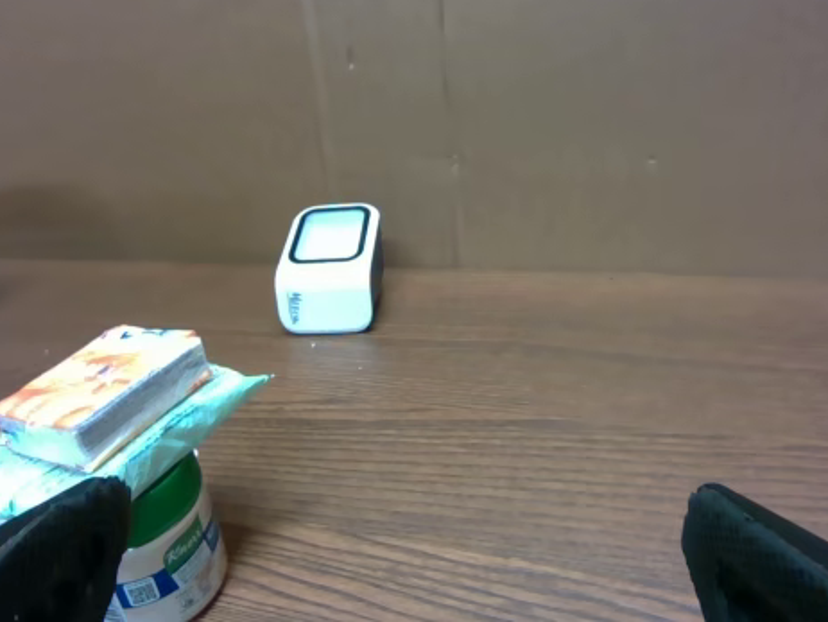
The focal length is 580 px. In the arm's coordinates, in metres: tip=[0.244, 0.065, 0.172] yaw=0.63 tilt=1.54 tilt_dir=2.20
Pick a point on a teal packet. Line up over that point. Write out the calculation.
Teal packet: at (6, 481)
Going straight down, the gripper lands: below the image
Error right in the image ≈ -0.171 m
Error up in the image ≈ 0.105 m
Image right, in the arm's axes = (cos(yaw), sin(yaw)) = (cos(0.63), sin(0.63)) = (0.808, 0.589)
Image up, in the arm's axes = (-sin(yaw), cos(yaw)) = (-0.589, 0.808)
Move = error right · image right + error up · image up = -0.171 · (0.808, 0.589) + 0.105 · (-0.589, 0.808) = (-0.200, -0.016) m
Target = tip + move = (0.244, 0.065) + (-0.200, -0.016) = (0.044, 0.049) m
Distance to move = √((-0.200)² + (-0.016)²) = 0.201 m
Already lined up (within 0.02 m)? 0.201 ≥ 0.02, so no
